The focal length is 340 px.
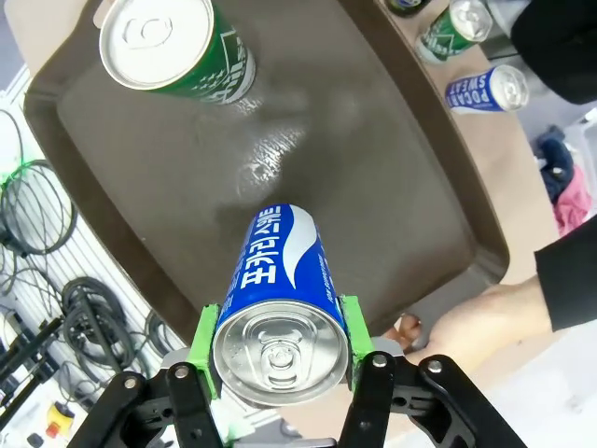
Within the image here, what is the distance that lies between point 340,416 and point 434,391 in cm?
56.2

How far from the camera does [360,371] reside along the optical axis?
103 millimetres

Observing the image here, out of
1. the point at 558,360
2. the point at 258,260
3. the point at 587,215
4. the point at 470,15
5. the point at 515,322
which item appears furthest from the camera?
the point at 558,360

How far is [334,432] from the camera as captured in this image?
58.3cm

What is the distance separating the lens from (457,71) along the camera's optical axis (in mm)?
399

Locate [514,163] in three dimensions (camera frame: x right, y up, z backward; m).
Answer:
(0.325, 0.103, -0.432)

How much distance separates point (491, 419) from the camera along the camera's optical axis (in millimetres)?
76

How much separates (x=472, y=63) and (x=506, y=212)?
0.229 m

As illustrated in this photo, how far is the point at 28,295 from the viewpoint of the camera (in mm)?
681

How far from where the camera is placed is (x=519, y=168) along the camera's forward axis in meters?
0.434

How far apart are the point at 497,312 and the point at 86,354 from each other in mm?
876

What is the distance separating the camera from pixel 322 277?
0.143m

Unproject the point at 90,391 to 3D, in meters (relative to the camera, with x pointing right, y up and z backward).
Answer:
(-0.591, -0.453, -0.759)

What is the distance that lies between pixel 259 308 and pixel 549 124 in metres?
1.618

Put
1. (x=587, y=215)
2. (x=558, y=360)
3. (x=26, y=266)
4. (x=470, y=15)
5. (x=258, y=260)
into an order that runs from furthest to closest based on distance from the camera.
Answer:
(x=558, y=360)
(x=587, y=215)
(x=26, y=266)
(x=470, y=15)
(x=258, y=260)

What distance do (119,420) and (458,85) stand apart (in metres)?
0.451

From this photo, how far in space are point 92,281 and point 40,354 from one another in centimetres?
33.3

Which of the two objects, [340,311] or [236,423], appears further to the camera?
[236,423]

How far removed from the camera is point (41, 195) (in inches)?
23.65

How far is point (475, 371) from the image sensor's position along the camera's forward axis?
537mm

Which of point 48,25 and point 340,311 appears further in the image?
point 48,25

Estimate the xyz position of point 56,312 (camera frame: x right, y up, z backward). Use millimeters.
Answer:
(-609, -201, -681)

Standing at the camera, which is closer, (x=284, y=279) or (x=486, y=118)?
(x=284, y=279)
